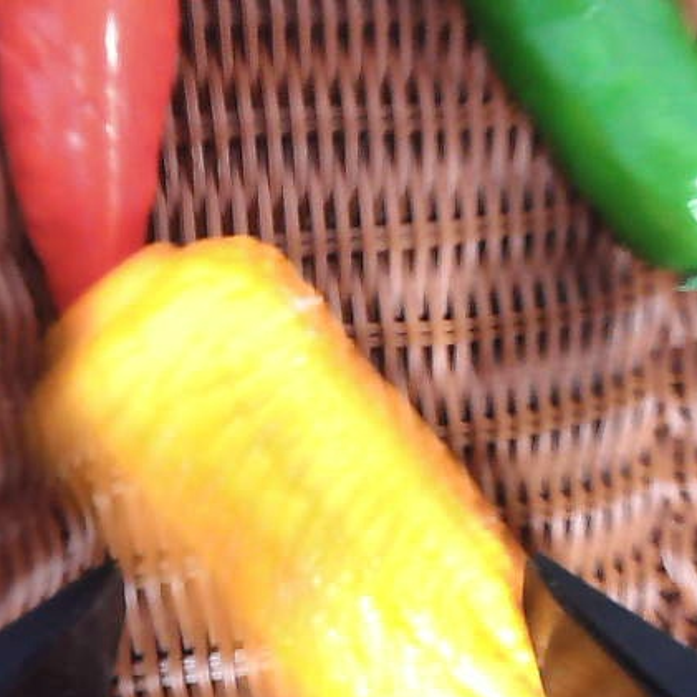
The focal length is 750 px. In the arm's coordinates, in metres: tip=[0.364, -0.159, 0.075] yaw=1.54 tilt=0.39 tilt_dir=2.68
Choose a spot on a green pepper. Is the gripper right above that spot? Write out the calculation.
Green pepper: pixel (638, 134)
Going straight down, the gripper lands at: (333, 579)
Gap right in the image ≈ 0.062 m
Gap up in the image ≈ 0.078 m
Image right, in the arm's axes = (cos(yaw), sin(yaw)) = (cos(1.54), sin(1.54)) = (0.031, 1.000)
Image up, in the arm's axes = (-sin(yaw), cos(yaw)) = (-1.000, 0.031)
Move = gap right * image right + gap up * image up = 0.062 * (0.031, 1.000) + 0.078 * (-1.000, 0.031) = (-0.076, 0.064) m
Goal = tip + move = (0.364, -0.159) + (-0.076, 0.064) = (0.288, -0.095) m
Distance to move = sqrt((-0.076)^2 + 0.064^2) = 0.099 m
Lined up (within 0.02 m)? 0.099 >= 0.02, so no
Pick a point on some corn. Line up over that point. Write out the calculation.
Corn: pixel (300, 530)
Going straight down, the gripper lands at: (333, 579)
Gap right in the image ≈ -0.005 m
Gap up in the image ≈ 0.008 m
Image right, in the arm's axes = (cos(yaw), sin(yaw)) = (cos(1.54), sin(1.54)) = (0.031, 1.000)
Image up, in the arm's axes = (-sin(yaw), cos(yaw)) = (-1.000, 0.031)
Move = gap right * image right + gap up * image up = -0.005 * (0.031, 1.000) + 0.008 * (-1.000, 0.031) = (-0.008, -0.005) m
Goal = tip + move = (0.364, -0.159) + (-0.008, -0.005) = (0.356, -0.164) m
Distance to move = sqrt((-0.008)^2 + (-0.005)^2) = 0.009 m
Lined up to begin with (within 0.02 m)? 0.009 < 0.02, so yes
